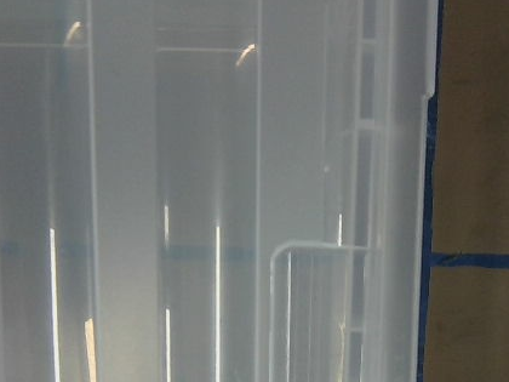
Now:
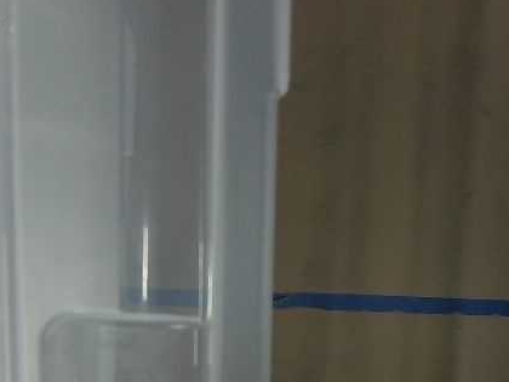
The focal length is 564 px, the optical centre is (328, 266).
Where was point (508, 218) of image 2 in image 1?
out of view
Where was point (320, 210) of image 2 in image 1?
[482, 184]
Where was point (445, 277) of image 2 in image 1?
out of view
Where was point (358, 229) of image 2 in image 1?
out of view
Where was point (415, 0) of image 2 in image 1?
out of view
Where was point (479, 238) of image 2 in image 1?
out of view
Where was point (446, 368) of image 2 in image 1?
out of view
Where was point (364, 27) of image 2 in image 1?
out of view
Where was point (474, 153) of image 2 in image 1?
out of view
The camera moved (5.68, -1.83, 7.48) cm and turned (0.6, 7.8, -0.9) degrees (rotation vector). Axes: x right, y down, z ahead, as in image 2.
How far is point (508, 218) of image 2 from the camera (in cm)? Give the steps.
Same point in image 1: out of view, so can't triangulate
Depth by eye: about 32.8 cm
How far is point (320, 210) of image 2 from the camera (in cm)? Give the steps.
Same point in image 1: (482, 184)
Lens distortion: small
Without the rotation = (482, 184) rotated by (-0.6, -7.8, 0.9) degrees = (403, 194)
Shift in x = 403 - 320 = 83 px
Pixels from centre = 403 - 328 = 75 px
Depth = (focal length * move right - pixels from centre * move ahead) / shift = (564 * 5.68 - 75 * 7.48) / 83 = (3203.52 - 561) / 83 = 2642.52 / 83 = 31.8 cm
